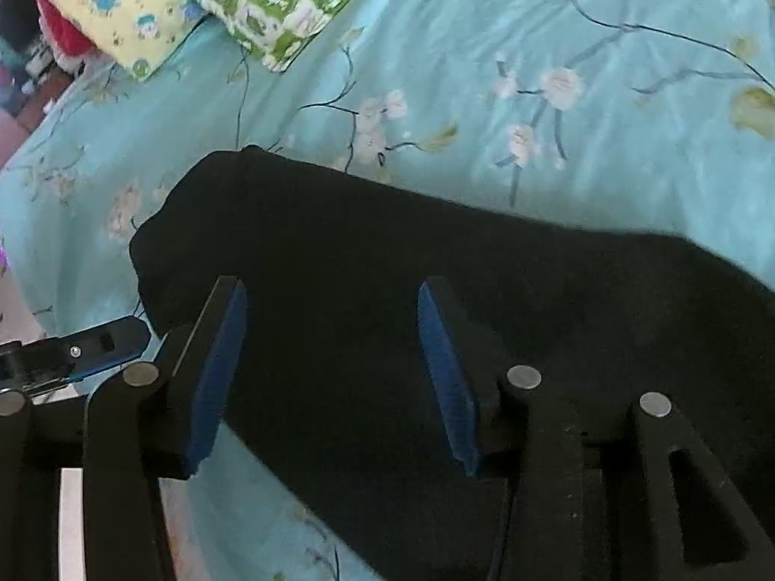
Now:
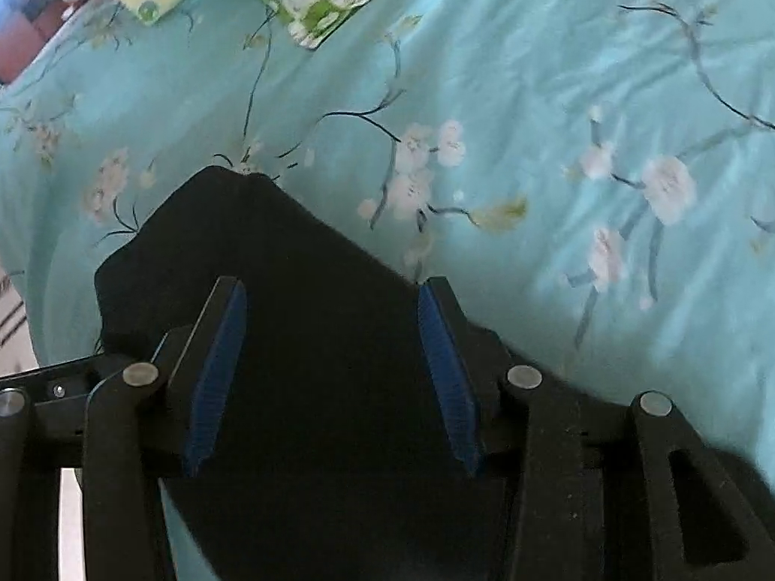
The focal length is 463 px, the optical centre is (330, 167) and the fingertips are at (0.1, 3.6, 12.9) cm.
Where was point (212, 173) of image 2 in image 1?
[215, 156]
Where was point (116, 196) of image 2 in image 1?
[133, 215]
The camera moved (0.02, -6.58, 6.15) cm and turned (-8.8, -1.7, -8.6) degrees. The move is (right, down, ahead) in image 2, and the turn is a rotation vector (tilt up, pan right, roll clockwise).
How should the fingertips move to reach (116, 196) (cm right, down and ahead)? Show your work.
In image 1: (133, 215)
Lens distortion: large, but it has little effect on this depth
Corrected for the turn = (133, 215) rotated by (8.8, 1.7, 8.6) degrees = (149, 115)
Shift in y = 115 − 196 = -81 px
Pixels from centre = 115 − 167 = -52 px
Depth = (focal length × move down − pixels from centre × move ahead) ÷ shift = (463 × (-6.58) − (-52) × 6.15) ÷ (-81) = (-3046.54 − (-319.8)) ÷ (-81) = -2726.74 ÷ (-81) = 33.7 cm
Right of the camera ≈ -16.9 cm
Down from the camera ≈ 2.3 cm
From the fingertips = (right, down, depth) − fingertips = (-16.9, 2.3, 33.7) − (0.1, 3.6, 12.9) = (-17.0, -1.3, 20.8) cm
If I closed now, would that point be between the fingertips? no
